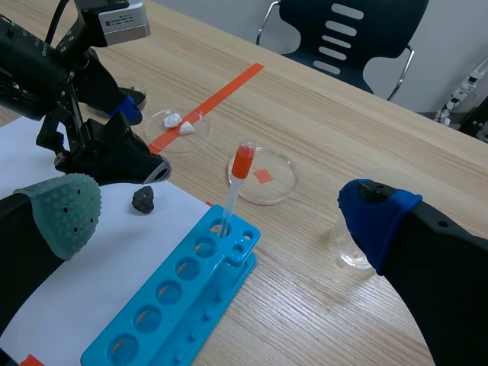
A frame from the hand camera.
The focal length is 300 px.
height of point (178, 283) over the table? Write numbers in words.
seven centimetres

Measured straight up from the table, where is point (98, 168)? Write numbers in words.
twelve centimetres

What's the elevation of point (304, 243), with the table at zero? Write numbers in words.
zero centimetres

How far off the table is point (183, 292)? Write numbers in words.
seven centimetres

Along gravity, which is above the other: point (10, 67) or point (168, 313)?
point (10, 67)

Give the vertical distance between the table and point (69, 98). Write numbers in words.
fourteen centimetres

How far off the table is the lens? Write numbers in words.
thirty centimetres

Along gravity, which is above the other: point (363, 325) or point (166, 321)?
point (166, 321)

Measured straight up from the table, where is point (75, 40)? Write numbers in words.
eighteen centimetres

